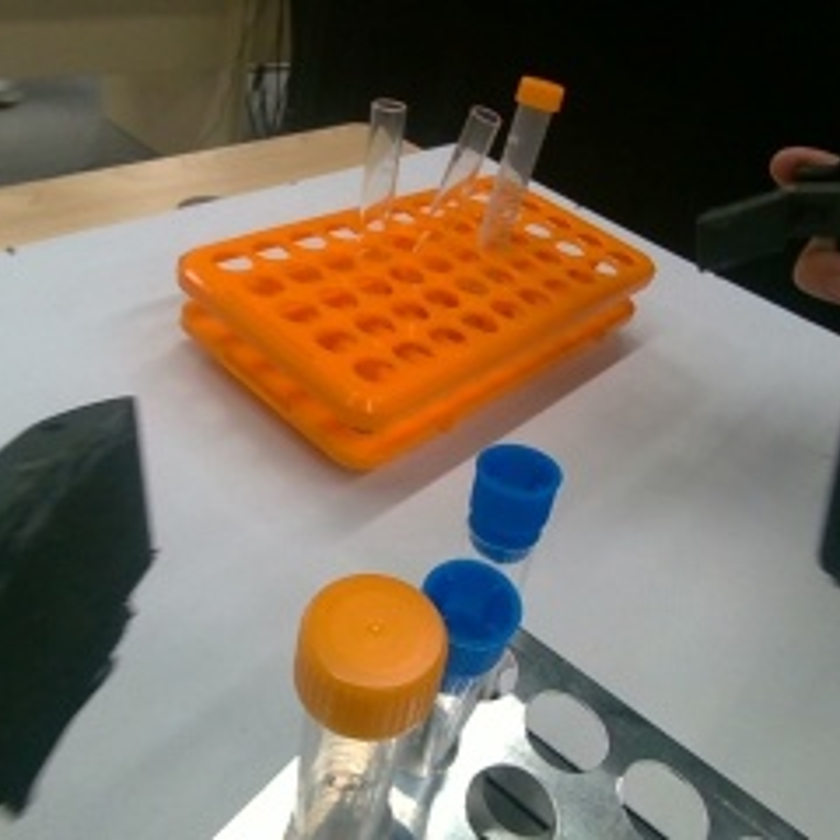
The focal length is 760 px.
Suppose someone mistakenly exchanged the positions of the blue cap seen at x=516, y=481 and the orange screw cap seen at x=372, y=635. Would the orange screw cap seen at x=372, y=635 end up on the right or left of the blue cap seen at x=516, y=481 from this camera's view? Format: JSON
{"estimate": "right"}

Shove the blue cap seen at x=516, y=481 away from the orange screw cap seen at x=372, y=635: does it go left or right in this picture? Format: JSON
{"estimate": "right"}

